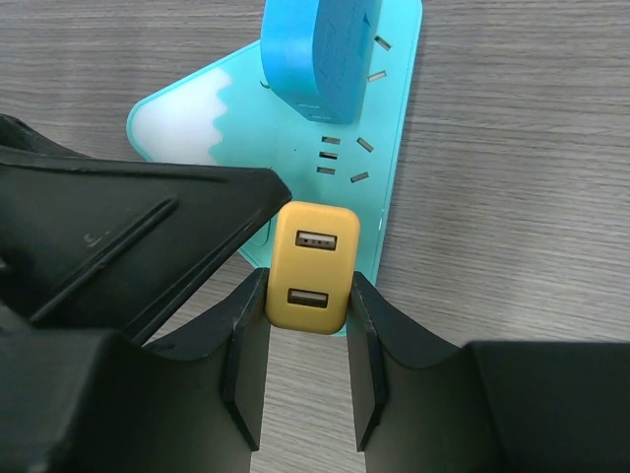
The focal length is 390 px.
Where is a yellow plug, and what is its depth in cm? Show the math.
Pixel: (313, 266)
Opposite edges: (303, 330), (321, 205)
Apparent span = √((321 - 303)² + (330 - 205)²) = 126 px
Actual span ≈ 4.0 cm
Distance = focal length × actual span / apparent span = 390 × 4.0 / 126 = 12.4 cm
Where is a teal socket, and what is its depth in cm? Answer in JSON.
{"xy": [389, 98], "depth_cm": 15.5}
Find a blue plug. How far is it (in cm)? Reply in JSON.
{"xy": [320, 49], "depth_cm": 11.7}
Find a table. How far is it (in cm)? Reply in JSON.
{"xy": [511, 149], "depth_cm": 17.1}
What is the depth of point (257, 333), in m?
0.113
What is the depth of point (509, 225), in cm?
17.2
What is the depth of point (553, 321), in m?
0.168
